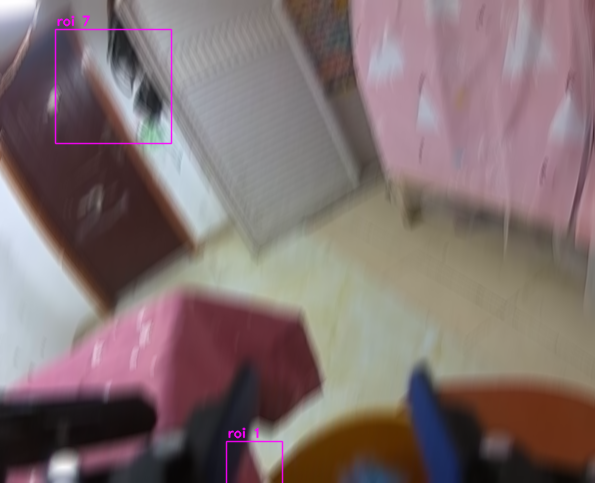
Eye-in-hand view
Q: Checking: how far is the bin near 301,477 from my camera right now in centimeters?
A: 27 cm
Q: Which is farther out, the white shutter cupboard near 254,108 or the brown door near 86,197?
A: the brown door
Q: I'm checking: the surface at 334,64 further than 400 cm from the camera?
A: no
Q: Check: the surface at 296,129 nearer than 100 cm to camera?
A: no
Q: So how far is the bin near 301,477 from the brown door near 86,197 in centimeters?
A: 253 cm
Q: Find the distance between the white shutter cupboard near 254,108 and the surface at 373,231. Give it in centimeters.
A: 90 cm
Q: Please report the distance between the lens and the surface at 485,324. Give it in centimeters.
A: 104 cm
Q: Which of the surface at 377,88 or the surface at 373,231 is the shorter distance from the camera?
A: the surface at 377,88
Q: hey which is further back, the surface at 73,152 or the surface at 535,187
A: the surface at 73,152
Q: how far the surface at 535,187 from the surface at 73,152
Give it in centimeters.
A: 258 cm
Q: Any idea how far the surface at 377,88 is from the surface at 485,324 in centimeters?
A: 100 cm
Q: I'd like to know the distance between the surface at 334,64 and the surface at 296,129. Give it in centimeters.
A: 47 cm
